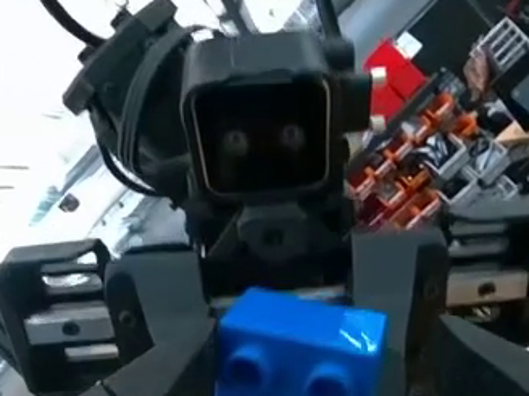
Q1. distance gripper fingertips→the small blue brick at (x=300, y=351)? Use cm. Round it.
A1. About 1 cm from the small blue brick at (x=300, y=351).

